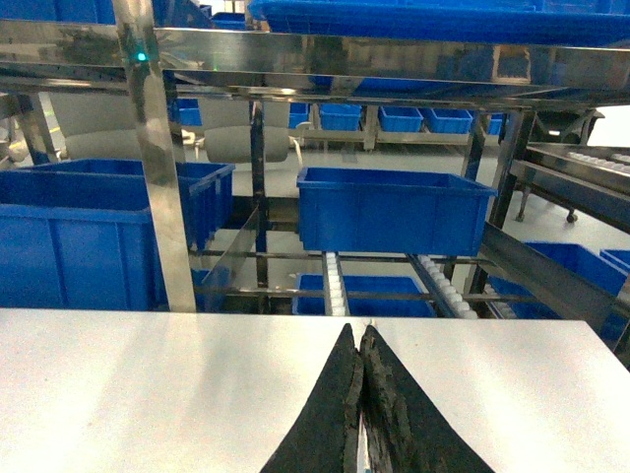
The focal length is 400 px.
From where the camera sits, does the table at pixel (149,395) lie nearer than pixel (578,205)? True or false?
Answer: true
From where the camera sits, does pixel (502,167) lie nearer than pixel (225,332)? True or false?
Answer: false
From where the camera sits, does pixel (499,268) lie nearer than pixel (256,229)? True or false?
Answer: true
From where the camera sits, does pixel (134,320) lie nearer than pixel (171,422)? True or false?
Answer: false
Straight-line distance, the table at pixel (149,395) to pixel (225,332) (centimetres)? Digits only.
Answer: 11.9
